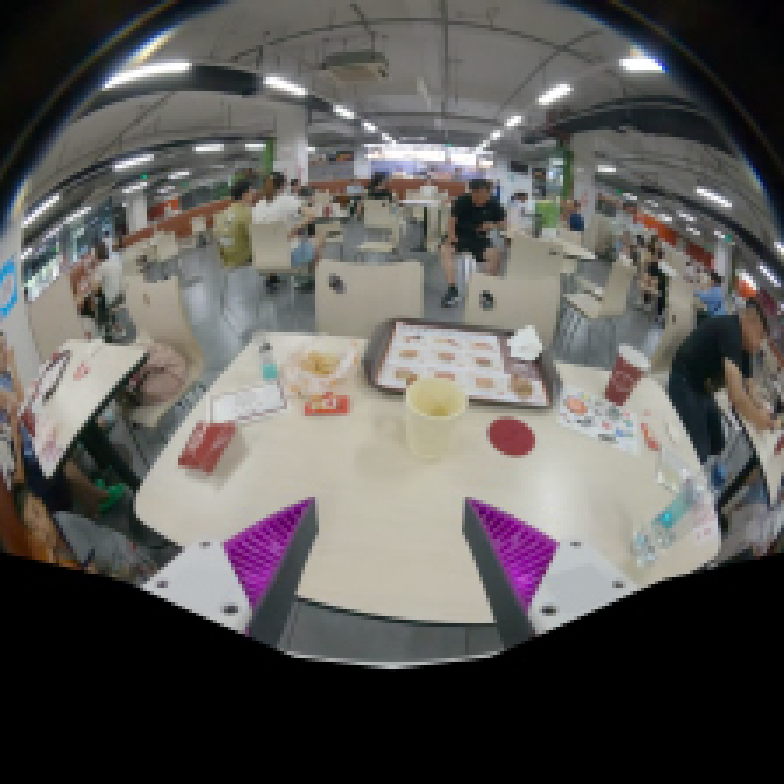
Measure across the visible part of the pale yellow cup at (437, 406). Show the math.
Real size ≈ 12.0 cm
Endpoints: (437, 379), (437, 456)
Size in the image = 456 - 379 = 77 px
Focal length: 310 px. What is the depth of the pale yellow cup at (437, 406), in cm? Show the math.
Depth = focal length · real size / size in the image = 310 · 12.0 / 77 = 48.3 cm
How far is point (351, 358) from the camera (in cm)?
59.6
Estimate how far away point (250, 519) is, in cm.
38.2
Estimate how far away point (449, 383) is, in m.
0.472
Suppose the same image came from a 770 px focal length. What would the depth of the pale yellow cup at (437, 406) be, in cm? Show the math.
Depth = focal length · real size / size in the image = 770 · 12.0 / 77 = 120.0 cm
